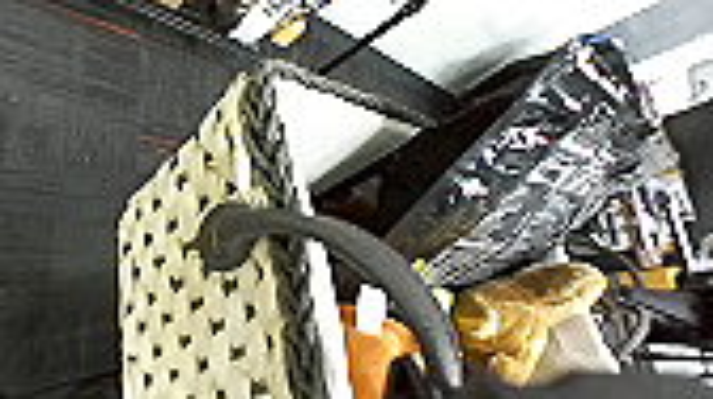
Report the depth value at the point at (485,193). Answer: Around 0.264 meters
